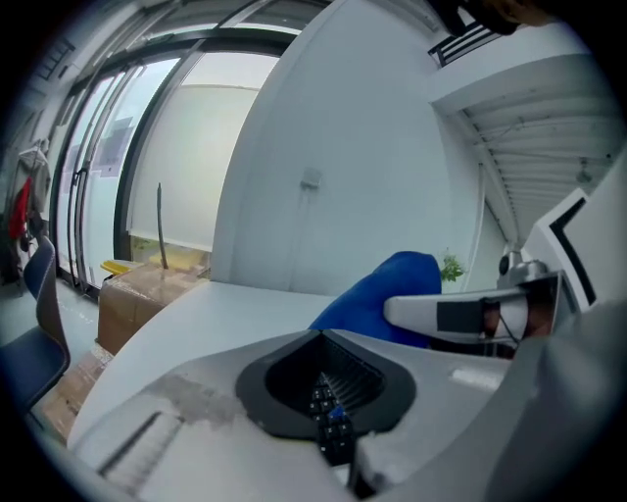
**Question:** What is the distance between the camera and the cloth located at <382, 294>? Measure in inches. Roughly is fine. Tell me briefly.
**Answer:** The cloth located at <382, 294> has a depth from the camera of 5 in.

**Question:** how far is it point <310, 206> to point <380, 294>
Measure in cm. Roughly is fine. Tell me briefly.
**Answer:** The straight-line distance between point <310, 206> and point <380, 294> is 60 cm.

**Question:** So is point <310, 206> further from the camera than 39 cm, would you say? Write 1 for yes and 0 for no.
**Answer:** 1

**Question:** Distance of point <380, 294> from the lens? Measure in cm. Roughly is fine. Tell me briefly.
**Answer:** The estimated depth of point <380, 294> from the camera is 12 cm.

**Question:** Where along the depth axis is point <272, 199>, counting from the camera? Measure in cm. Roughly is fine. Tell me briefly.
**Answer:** Point <272, 199> lies at roughly 60 cm from the camera.

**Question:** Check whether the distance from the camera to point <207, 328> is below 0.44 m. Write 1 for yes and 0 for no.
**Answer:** 1

